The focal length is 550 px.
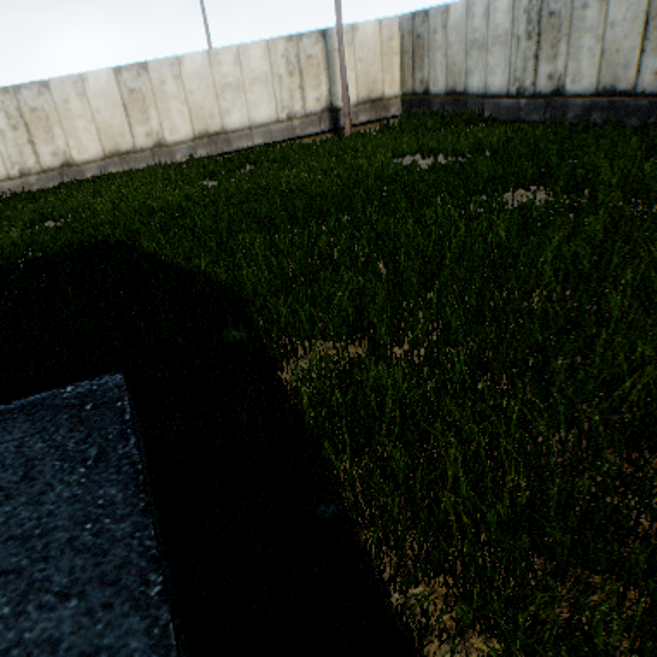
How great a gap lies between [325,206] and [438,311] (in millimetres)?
6550

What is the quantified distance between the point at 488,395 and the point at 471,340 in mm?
1202

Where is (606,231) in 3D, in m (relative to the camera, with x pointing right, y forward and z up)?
(4.21, 9.33, 1.39)

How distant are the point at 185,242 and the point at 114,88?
1408cm

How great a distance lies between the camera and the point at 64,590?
3.01 meters

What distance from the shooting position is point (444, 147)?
16961 millimetres

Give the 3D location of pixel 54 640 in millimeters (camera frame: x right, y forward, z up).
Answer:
(-1517, 2691, -1720)

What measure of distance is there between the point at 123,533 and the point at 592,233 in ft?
25.7

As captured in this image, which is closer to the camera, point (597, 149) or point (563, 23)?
point (597, 149)

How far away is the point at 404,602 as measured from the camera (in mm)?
3222

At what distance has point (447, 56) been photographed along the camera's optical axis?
22956 mm

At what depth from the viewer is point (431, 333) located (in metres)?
6.90

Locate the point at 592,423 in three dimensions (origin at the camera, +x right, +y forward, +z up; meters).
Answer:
(2.05, 4.52, -0.78)

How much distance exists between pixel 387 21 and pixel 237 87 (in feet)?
22.5

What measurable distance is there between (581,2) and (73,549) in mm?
18998

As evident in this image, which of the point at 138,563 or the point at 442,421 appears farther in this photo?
the point at 442,421

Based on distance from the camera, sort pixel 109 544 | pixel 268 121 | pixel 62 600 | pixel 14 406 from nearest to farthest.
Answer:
pixel 62 600 → pixel 109 544 → pixel 14 406 → pixel 268 121

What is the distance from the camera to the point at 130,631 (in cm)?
271

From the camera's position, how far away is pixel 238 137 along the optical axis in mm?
24195

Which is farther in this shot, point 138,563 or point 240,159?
point 240,159

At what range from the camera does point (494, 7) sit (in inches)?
796

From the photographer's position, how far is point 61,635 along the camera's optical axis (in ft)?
8.92

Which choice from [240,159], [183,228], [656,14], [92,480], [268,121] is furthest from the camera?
[268,121]
